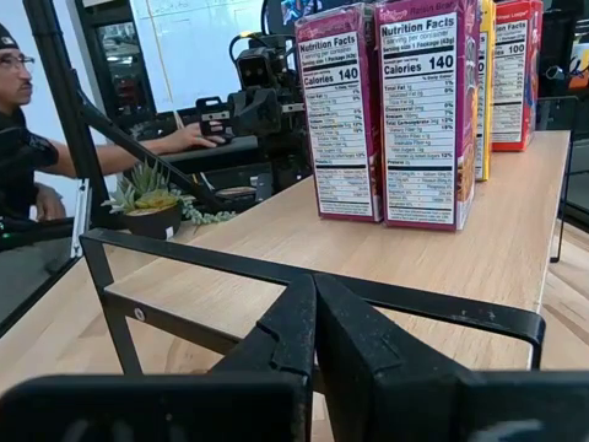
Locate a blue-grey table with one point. Not in this picture.
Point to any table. x=234, y=264
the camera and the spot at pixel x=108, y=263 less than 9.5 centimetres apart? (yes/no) No.
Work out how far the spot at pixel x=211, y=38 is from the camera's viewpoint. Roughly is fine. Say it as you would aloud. Two hundred ninety-two centimetres.
